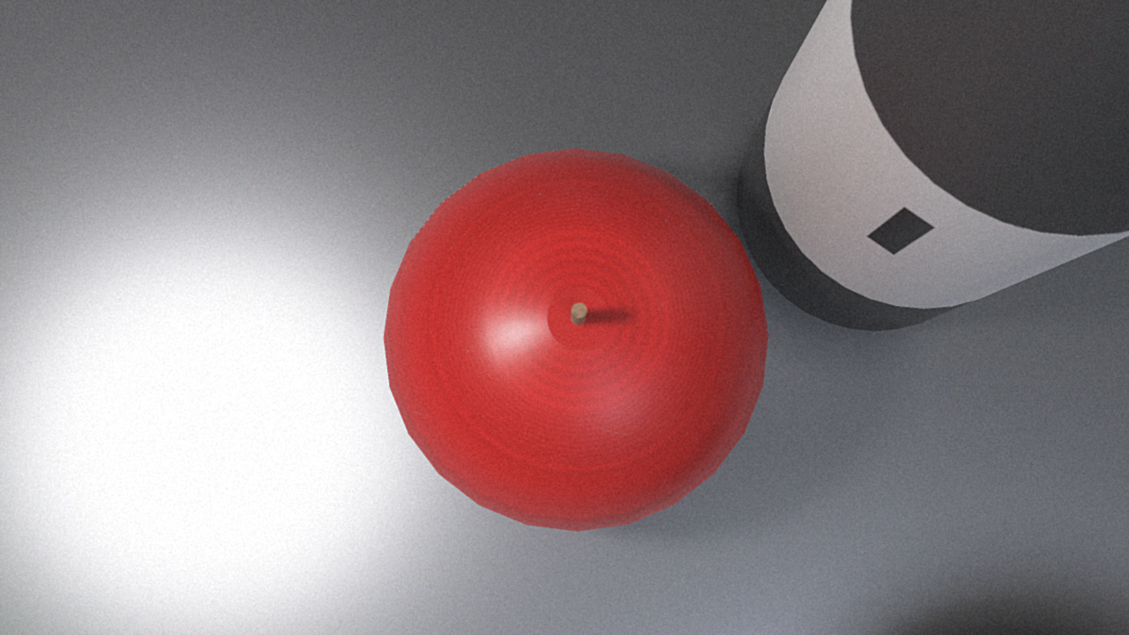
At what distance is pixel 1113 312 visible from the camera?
29.0 centimetres

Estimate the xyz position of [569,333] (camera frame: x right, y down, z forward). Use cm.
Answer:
(0.1, 0.3, 22.1)

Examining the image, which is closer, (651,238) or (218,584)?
(651,238)

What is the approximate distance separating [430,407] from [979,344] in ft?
0.423

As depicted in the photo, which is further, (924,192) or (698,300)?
(698,300)

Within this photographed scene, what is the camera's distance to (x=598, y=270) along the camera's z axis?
0.730 ft

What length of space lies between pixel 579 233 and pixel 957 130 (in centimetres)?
8.1

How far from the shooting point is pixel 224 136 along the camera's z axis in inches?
11.57

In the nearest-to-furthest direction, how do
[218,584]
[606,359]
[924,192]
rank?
1. [924,192]
2. [606,359]
3. [218,584]

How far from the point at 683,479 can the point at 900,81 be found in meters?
0.095

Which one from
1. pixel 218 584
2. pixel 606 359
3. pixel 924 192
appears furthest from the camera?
pixel 218 584

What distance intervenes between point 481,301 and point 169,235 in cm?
10.0

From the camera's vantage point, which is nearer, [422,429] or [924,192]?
[924,192]

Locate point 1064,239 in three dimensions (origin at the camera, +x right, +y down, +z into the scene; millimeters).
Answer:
(68, -11, 177)

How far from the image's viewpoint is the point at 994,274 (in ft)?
0.682

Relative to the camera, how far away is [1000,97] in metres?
0.148

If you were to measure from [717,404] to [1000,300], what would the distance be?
9.4 centimetres

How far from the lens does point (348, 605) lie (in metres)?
0.282

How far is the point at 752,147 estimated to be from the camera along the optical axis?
0.273m

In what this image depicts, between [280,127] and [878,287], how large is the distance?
138 mm

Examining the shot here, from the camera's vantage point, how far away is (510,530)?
284 millimetres

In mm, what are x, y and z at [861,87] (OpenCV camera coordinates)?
(40, -31, 178)

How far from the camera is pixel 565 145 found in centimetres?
29.4
